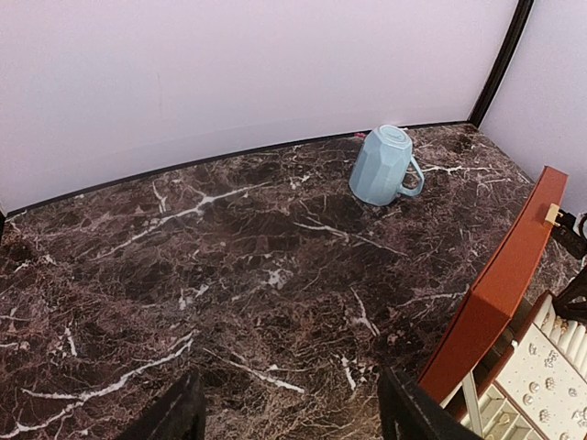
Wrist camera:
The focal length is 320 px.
**State whether the gripper appears to the left or right of the light-blue mug in the photo.**
left

**Is a 50cm forward movement of the gripper going to undershoot the light-blue mug with the fingertips?**
no

**Would a 20cm advance of the gripper leave its fingertips short of the spot where they're even with the lid?**
yes

